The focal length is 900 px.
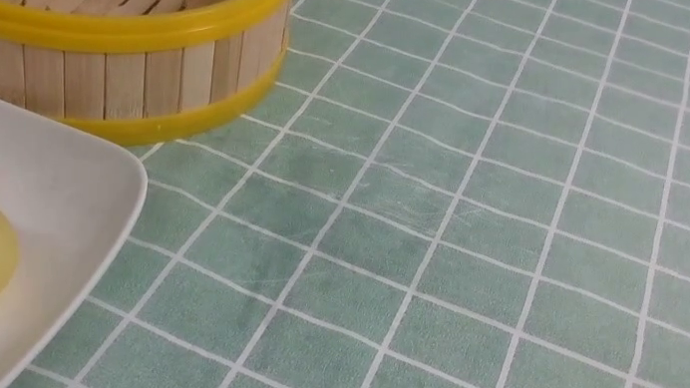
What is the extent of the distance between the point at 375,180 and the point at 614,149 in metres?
0.149

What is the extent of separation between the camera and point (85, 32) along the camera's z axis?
1.315 ft

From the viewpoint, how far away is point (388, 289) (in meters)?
0.400

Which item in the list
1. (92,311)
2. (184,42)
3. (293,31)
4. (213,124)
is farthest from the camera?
(293,31)

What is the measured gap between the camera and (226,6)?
431 mm

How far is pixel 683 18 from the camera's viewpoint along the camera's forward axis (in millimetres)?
671

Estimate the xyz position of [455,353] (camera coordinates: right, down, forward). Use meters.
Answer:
(0.046, 0.066, 0.377)

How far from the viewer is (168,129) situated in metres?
0.449

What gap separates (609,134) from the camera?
0.534 meters

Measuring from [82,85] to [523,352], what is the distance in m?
0.232

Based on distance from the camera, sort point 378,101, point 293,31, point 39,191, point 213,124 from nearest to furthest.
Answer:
point 39,191 → point 213,124 → point 378,101 → point 293,31

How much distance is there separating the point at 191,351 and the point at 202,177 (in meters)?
0.112

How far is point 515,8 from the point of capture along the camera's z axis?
0.636m

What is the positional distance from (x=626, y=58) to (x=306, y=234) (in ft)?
0.967

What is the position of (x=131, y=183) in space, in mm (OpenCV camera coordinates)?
(-92, -5, 382)

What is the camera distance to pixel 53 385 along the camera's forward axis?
324mm

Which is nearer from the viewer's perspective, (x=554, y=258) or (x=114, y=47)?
(x=114, y=47)

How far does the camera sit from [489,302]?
405 millimetres

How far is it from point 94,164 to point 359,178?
0.439 ft

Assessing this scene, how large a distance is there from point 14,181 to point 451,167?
22.0 cm

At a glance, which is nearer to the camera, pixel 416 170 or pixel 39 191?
pixel 39 191

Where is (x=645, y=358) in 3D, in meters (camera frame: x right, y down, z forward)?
(0.128, 0.071, 0.396)

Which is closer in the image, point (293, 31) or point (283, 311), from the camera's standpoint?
point (283, 311)
